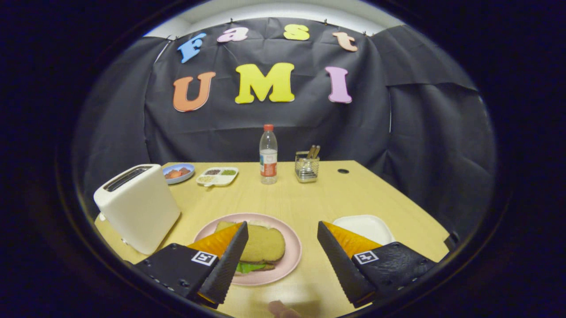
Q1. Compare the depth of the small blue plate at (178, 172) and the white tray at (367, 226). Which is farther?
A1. the small blue plate

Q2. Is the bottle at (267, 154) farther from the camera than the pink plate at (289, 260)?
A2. yes

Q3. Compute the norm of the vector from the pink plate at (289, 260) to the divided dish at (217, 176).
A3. about 470 mm

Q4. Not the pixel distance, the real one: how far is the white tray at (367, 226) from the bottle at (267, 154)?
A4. about 399 mm

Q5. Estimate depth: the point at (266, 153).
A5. about 488 mm

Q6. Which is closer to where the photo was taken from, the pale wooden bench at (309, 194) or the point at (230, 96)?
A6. the pale wooden bench at (309, 194)

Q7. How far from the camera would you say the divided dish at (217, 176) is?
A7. about 535 mm

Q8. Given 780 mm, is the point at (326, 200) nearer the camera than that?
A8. yes

